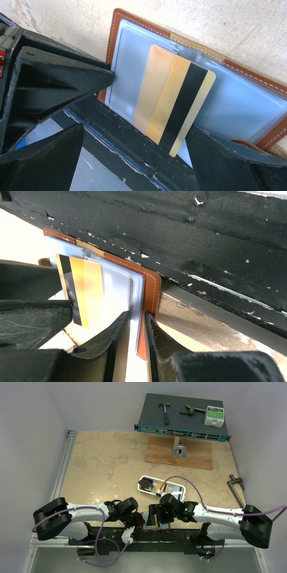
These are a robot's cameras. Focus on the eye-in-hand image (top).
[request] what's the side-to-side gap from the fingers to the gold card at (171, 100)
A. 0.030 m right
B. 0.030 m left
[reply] A. 0.030 m right
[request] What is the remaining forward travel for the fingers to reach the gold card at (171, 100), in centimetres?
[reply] 1.0 cm.
